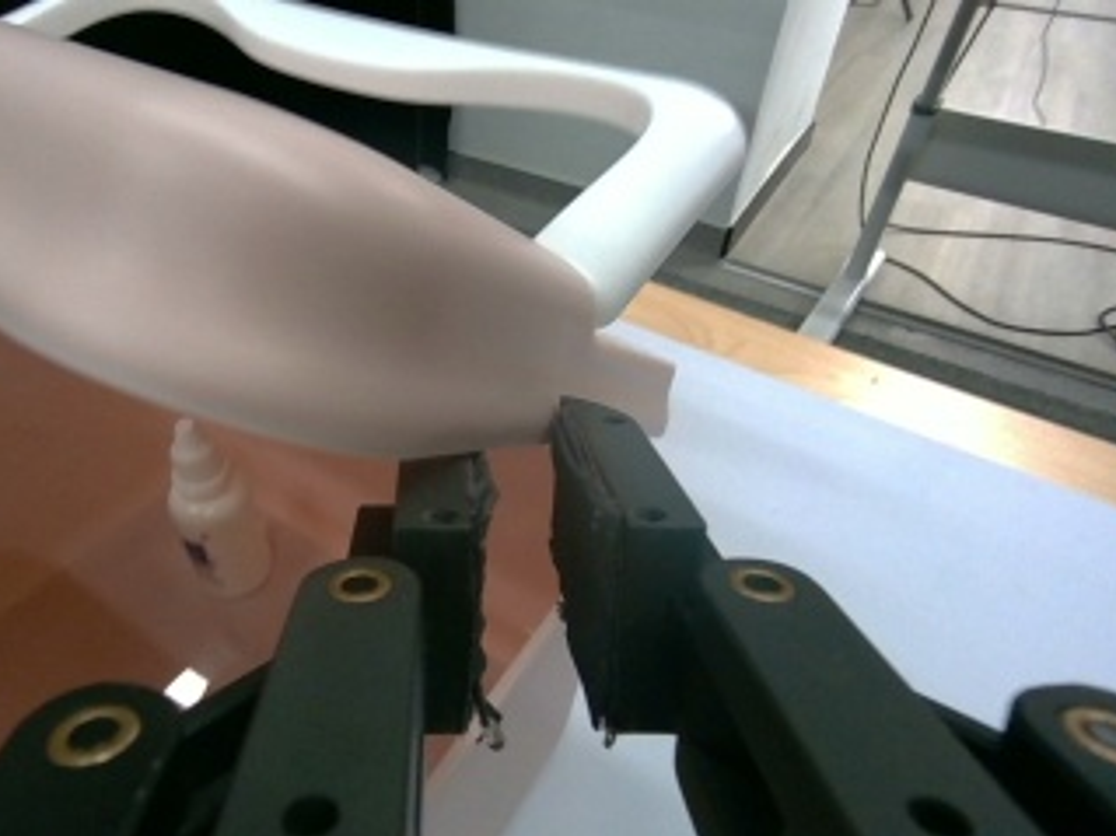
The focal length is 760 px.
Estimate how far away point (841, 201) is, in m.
1.94
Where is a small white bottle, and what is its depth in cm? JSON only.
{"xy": [218, 515], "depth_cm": 27.5}
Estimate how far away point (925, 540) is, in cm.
33.5
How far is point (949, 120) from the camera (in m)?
1.38
